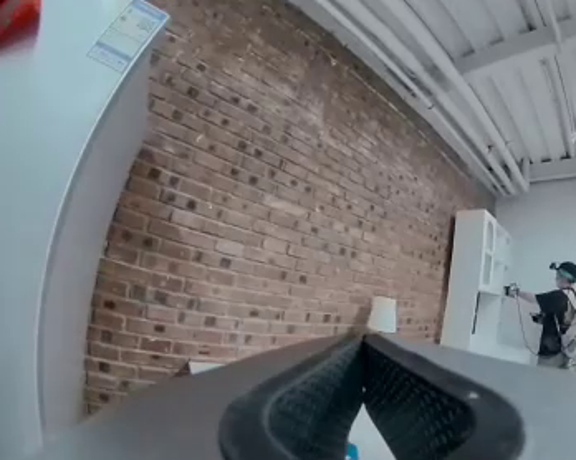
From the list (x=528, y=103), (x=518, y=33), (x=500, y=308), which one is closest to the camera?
(x=518, y=33)

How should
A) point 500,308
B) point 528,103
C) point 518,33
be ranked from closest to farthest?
point 518,33
point 528,103
point 500,308

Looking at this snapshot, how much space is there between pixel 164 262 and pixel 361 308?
1.03 metres

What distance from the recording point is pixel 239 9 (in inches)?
39.50

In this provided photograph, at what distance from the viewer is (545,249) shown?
1921 millimetres

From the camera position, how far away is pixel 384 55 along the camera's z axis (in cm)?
122.9

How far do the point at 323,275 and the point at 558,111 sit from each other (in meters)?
2.64

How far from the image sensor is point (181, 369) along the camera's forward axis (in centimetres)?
93.1

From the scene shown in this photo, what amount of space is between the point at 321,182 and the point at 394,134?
0.74 m

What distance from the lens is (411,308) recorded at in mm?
1598

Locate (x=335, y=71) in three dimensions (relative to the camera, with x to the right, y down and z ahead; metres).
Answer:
(0.230, -0.923, 1.282)

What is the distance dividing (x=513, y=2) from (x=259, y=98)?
1695 mm

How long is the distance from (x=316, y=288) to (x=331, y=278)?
0.10m

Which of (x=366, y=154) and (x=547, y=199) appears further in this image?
(x=547, y=199)

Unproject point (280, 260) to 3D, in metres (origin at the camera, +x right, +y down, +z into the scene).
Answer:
(-0.036, 0.137, 1.142)

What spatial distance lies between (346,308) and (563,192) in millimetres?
3127

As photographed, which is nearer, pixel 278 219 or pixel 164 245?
pixel 164 245

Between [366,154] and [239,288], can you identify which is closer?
[239,288]

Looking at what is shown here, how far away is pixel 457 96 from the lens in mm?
1445

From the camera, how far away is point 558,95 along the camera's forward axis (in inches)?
43.91

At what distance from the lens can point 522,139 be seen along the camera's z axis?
1.84 metres

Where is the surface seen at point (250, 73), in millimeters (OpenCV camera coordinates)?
(-204, -704, 1054)

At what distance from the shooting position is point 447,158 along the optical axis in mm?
1905
